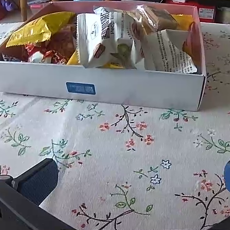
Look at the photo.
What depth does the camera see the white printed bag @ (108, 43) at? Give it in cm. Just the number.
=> 23
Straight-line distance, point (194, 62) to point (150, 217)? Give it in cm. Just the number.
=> 18
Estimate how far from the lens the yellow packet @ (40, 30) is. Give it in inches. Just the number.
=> 11
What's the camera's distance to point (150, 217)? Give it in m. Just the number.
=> 0.18
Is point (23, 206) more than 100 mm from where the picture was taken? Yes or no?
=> No
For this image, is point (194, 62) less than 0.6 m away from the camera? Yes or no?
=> Yes
